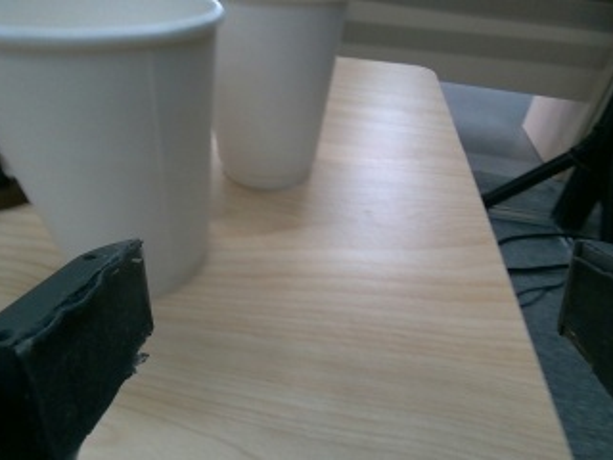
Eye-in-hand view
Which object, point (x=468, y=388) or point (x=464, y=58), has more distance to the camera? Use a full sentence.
Of point (x=468, y=388) and point (x=464, y=58), the camera is farther from point (x=464, y=58).

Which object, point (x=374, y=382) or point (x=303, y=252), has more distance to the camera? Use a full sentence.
Of point (x=374, y=382) and point (x=303, y=252), the camera is farther from point (x=303, y=252).

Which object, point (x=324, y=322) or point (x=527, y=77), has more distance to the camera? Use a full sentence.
Of point (x=324, y=322) and point (x=527, y=77), the camera is farther from point (x=527, y=77).

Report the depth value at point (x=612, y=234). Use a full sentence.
The camera is separated from point (x=612, y=234) by 48.5 inches.

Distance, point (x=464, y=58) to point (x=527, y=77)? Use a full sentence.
Point (x=464, y=58) and point (x=527, y=77) are 9.8 inches apart.

